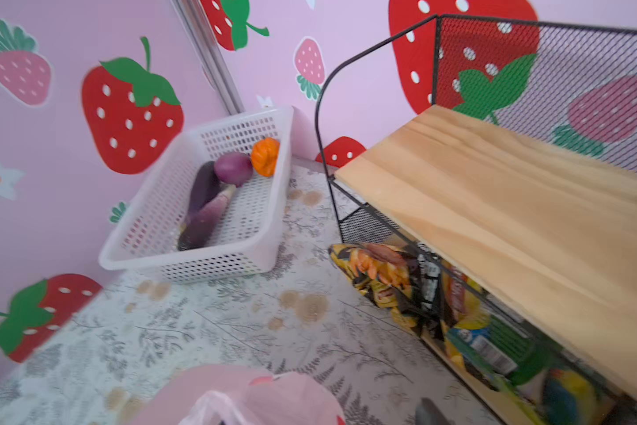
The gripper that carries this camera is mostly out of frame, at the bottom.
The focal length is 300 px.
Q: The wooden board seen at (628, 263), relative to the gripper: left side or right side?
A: My answer: right.
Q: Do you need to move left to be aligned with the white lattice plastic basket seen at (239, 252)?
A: Yes.
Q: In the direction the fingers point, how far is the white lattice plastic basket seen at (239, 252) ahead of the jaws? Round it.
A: Something like 27 cm.
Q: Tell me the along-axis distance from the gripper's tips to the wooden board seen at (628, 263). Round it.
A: The wooden board seen at (628, 263): 10 cm.
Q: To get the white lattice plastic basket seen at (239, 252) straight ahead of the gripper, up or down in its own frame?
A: Go down.
